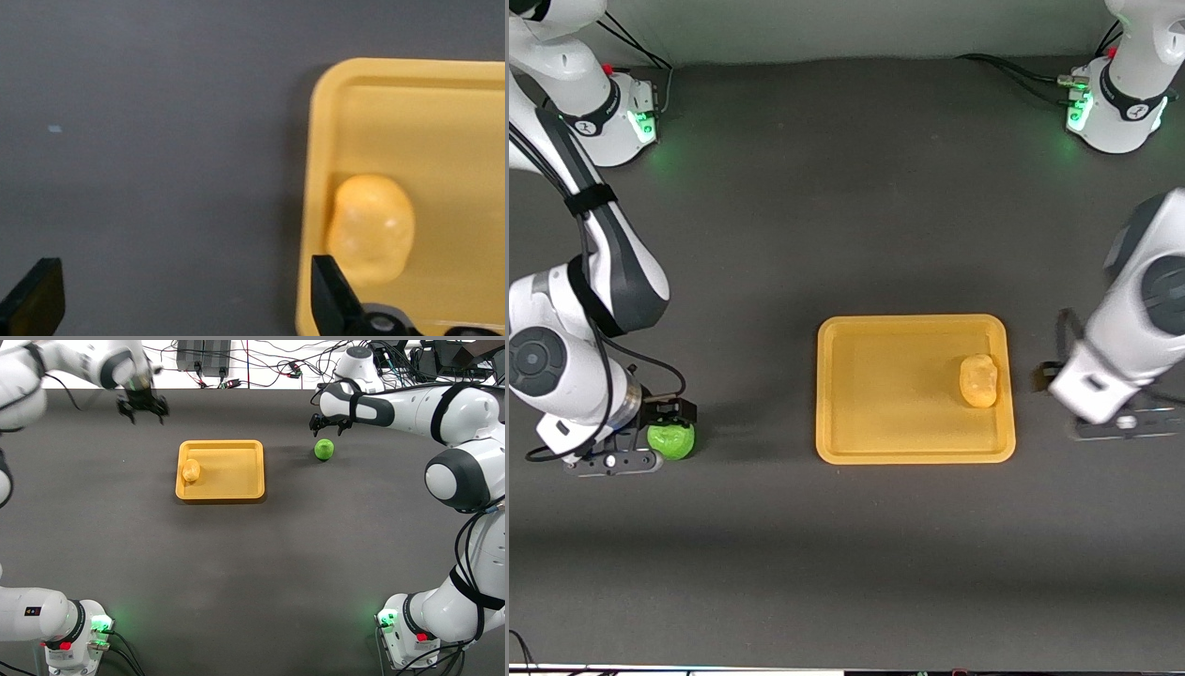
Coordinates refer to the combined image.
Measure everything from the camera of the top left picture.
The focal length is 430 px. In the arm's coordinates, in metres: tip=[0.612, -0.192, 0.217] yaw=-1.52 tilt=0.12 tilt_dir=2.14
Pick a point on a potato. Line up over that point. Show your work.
Potato: at (370, 228)
Where the gripper would land: (228, 156)
Error right in the image: about 0.112 m
Error up in the image: about -0.044 m
Image right, in the arm's axes = (cos(yaw), sin(yaw)) = (cos(-1.52), sin(-1.52)) = (0.051, -0.999)
Image up, in the arm's axes = (-sin(yaw), cos(yaw)) = (0.999, 0.051)
Move = error right * image right + error up * image up = 0.112 * (0.051, -0.999) + (-0.044) * (0.999, 0.051) = (-0.038, -0.114) m
Goal = tip + move = (0.612, -0.192) + (-0.038, -0.114) = (0.574, -0.306) m
Distance to move = sqrt((-0.038)^2 + (-0.114)^2) = 0.120 m
Lined up to begin with (within 0.02 m)? 0.120 >= 0.02, so no
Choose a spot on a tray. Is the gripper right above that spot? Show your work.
Tray: at (455, 108)
Where the gripper would land: (228, 156)
Error right in the image: about 0.190 m
Error up in the image: about 0.043 m
Image right, in the arm's axes = (cos(yaw), sin(yaw)) = (cos(-1.52), sin(-1.52)) = (0.051, -0.999)
Image up, in the arm's axes = (-sin(yaw), cos(yaw)) = (0.999, 0.051)
Move = error right * image right + error up * image up = 0.190 * (0.051, -0.999) + 0.043 * (0.999, 0.051) = (0.053, -0.188) m
Goal = tip + move = (0.612, -0.192) + (0.053, -0.188) = (0.665, -0.380) m
Distance to move = sqrt(0.053^2 + (-0.188)^2) = 0.195 m
Lined up (within 0.02 m)? 0.195 >= 0.02, so no
